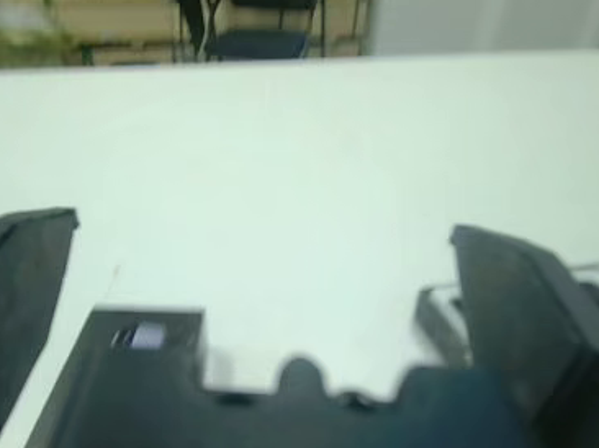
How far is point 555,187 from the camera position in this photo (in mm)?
404

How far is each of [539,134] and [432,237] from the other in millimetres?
242

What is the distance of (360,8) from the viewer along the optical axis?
2.531 meters

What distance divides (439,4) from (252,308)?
102.75 inches

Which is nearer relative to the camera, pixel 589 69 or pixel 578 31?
pixel 589 69

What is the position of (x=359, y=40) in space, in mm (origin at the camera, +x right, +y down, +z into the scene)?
(300, -939, 2605)

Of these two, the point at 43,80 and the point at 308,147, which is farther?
the point at 43,80

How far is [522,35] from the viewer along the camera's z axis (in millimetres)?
2596

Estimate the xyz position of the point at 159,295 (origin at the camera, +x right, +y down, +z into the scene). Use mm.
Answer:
(-78, 40, 262)

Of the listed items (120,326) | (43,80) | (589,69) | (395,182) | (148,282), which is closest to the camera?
(120,326)

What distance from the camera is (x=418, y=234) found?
33.3 cm

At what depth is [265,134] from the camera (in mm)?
473

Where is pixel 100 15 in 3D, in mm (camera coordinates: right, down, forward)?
(-918, -960, 2255)

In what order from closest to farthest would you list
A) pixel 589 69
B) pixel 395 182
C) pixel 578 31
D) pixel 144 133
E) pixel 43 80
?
pixel 395 182 < pixel 144 133 < pixel 43 80 < pixel 589 69 < pixel 578 31

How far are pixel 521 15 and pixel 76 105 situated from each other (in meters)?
2.576

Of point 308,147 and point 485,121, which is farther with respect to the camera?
point 485,121

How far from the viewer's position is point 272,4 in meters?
2.258

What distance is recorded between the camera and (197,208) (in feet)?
1.138

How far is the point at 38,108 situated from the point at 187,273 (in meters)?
0.351

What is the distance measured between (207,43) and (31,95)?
181.5cm

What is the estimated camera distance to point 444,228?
34.1 centimetres

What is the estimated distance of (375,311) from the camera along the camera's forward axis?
0.856 ft

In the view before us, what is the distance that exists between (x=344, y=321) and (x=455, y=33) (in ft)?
8.664
